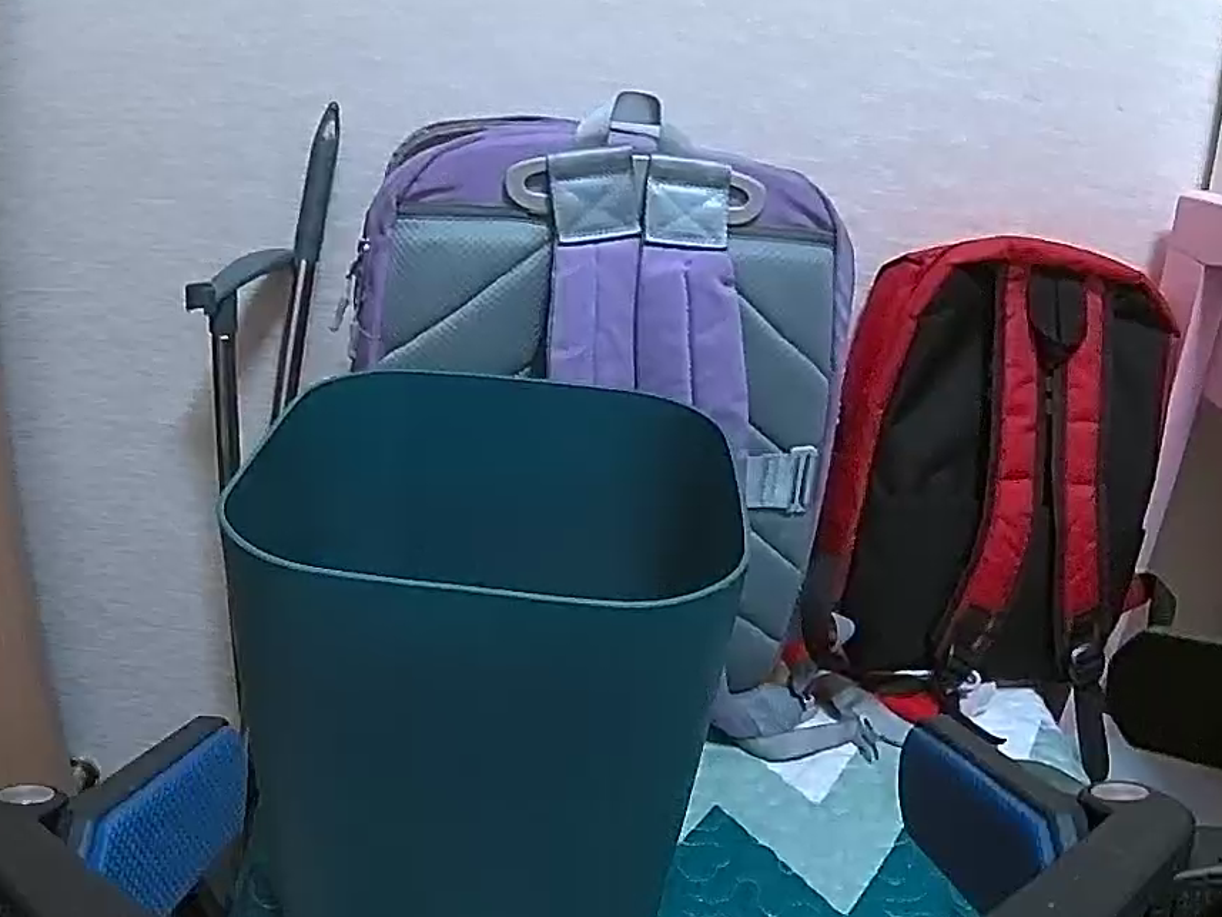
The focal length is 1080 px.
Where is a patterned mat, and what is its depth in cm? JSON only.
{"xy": [770, 892], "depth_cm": 63.6}
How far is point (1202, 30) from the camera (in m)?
0.73
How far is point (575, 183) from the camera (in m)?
0.61
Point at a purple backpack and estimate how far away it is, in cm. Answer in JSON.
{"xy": [609, 277], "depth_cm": 61.9}
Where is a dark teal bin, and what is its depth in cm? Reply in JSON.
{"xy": [478, 720], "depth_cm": 41.7}
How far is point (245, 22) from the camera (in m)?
0.72
